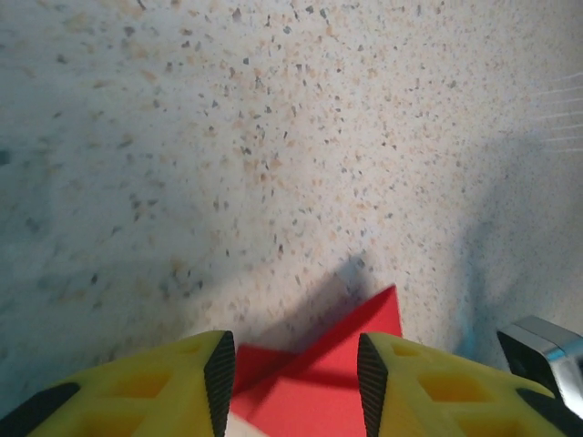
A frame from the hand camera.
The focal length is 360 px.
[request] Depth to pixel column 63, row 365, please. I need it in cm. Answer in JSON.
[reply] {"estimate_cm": 8.0}
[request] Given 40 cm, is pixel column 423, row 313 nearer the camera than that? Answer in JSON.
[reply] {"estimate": true}
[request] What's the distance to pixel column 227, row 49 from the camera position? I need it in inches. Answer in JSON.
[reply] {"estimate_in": 4.1}
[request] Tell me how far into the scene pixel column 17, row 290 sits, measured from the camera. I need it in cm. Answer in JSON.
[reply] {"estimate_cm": 7.3}
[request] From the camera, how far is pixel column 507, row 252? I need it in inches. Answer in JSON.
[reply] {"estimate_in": 10.6}
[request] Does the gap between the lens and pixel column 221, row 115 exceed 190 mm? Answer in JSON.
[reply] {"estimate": false}
